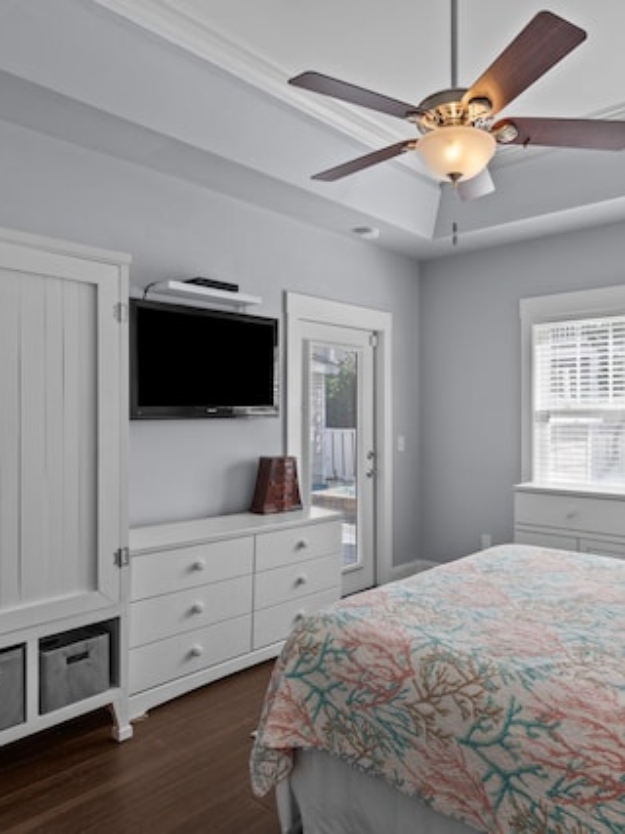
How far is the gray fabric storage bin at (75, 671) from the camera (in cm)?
254.3
